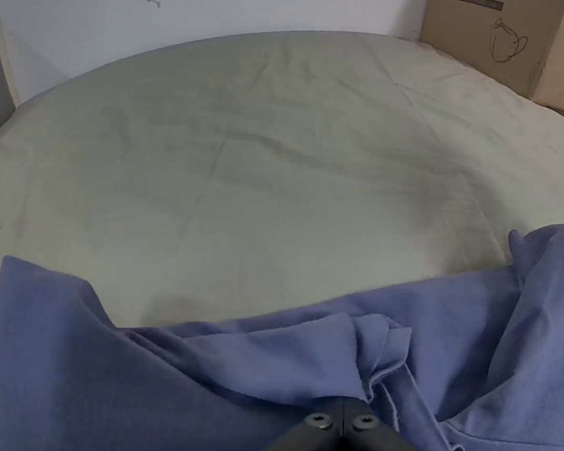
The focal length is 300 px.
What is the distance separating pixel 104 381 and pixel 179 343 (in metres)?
0.042

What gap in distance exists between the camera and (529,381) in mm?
84

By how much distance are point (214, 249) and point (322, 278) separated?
7.4 cm

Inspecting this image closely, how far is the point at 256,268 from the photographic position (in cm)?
18.1

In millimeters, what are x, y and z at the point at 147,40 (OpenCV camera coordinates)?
(-473, -619, 841)

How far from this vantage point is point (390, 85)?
427 millimetres

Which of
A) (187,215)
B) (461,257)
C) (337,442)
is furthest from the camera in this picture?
(187,215)

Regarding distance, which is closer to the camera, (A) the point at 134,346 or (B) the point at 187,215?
(A) the point at 134,346

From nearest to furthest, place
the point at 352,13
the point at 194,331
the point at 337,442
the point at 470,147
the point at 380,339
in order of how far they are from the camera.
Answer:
the point at 337,442 < the point at 380,339 < the point at 194,331 < the point at 470,147 < the point at 352,13

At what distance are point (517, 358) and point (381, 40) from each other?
0.949 meters

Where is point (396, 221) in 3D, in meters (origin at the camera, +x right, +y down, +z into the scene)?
(0.082, -0.005, 0.204)

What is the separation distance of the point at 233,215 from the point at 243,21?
93.5cm

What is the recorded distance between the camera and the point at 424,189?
23.1cm

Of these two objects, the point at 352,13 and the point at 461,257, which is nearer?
the point at 461,257

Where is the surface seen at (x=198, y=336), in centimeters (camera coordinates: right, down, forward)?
(-4.4, 5.4, 14.1)

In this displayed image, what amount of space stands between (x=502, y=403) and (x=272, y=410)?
0.328 feet

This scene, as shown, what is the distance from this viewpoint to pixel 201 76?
0.489 m

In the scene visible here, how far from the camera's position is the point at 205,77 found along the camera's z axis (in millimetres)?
479

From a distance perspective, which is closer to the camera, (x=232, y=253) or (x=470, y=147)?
(x=232, y=253)

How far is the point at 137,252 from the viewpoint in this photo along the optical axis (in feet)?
0.653

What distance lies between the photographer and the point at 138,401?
11.0cm

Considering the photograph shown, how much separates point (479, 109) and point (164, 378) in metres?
0.520

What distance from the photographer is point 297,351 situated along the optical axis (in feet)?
0.376
